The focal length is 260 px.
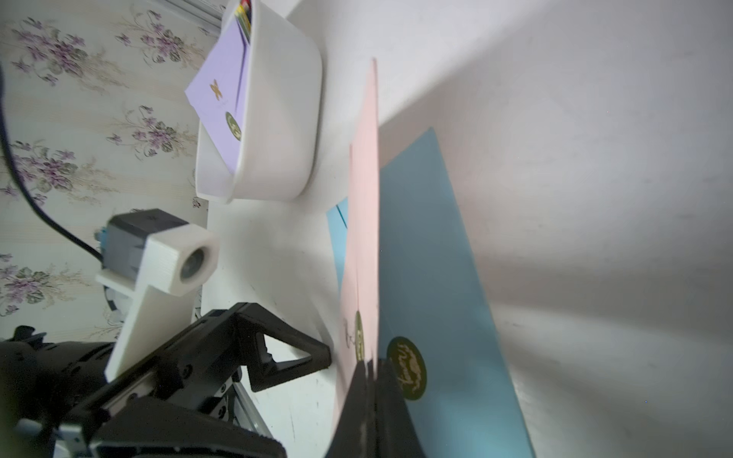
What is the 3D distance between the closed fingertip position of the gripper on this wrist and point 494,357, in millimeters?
54

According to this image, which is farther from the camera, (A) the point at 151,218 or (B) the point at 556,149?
(A) the point at 151,218

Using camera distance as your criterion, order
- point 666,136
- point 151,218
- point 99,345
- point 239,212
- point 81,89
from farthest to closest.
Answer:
point 81,89
point 239,212
point 99,345
point 151,218
point 666,136

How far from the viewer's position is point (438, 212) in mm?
132

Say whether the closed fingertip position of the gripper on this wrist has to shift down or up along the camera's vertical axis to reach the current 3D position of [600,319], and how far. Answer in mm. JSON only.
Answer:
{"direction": "up", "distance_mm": 22}

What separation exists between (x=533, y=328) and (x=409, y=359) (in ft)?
0.222

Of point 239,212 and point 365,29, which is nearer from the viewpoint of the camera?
point 365,29

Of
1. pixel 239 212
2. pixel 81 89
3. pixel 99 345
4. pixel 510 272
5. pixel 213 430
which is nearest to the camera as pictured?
pixel 510 272

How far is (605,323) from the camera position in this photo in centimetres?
8.3

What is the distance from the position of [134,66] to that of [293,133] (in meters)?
0.693

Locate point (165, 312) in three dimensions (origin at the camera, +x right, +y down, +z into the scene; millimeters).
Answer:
(-124, 49, 156)

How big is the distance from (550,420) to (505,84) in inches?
4.85

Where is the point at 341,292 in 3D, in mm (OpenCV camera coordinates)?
(-20, 46, 192)

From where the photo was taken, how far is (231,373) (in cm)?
19.6

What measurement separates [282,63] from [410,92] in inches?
4.34

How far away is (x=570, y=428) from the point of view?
0.291 feet

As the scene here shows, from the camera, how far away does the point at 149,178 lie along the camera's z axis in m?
0.629

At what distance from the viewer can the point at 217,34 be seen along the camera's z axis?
711 millimetres

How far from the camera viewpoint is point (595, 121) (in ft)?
0.283

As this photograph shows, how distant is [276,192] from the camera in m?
0.228

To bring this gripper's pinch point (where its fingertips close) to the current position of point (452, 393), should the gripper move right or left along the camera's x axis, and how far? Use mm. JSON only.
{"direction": "right", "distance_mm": 39}

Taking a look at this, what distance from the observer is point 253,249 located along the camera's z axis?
14.13 inches

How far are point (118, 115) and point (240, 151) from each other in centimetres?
65.5

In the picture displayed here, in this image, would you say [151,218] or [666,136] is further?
[151,218]

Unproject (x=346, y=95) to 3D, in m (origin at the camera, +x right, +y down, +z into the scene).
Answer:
(-0.018, -0.097, 0.203)

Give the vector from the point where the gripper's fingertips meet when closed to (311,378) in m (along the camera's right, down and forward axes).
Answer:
(-0.049, 0.070, 0.124)

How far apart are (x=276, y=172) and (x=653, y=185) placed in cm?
21.1
